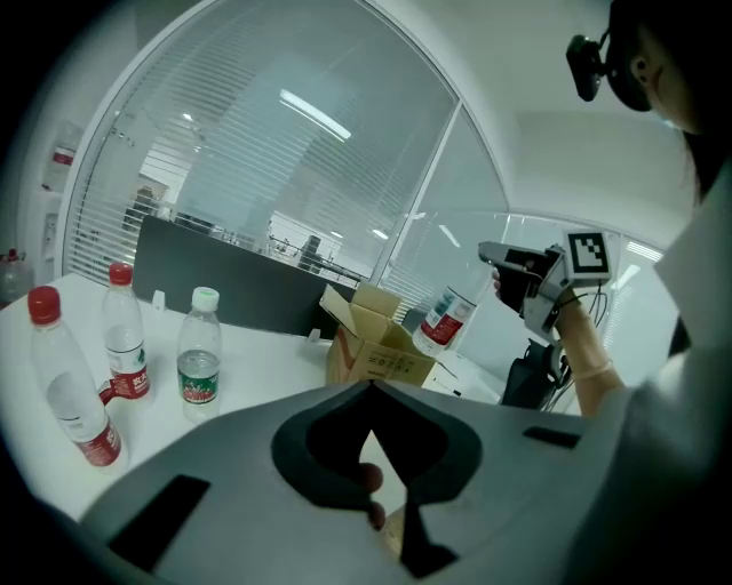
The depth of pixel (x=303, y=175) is 50.2 cm.
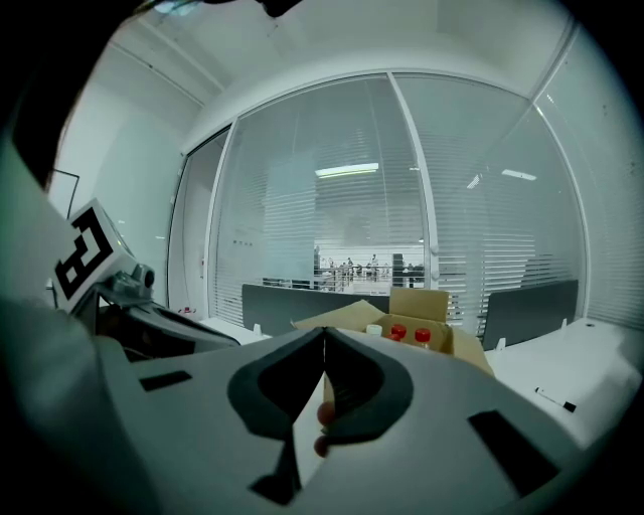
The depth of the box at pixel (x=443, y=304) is 33.4 cm.
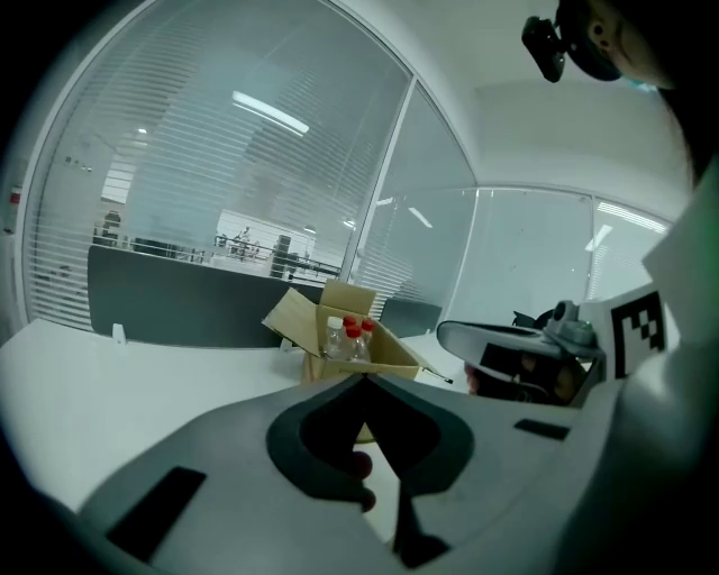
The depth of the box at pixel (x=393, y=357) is 39.7 cm.
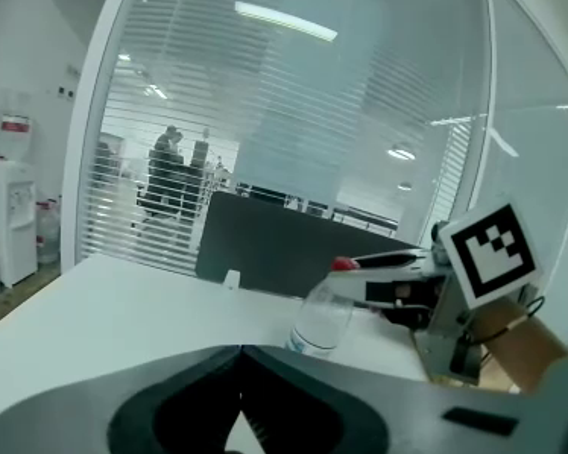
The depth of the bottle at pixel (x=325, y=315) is 25.0 cm.
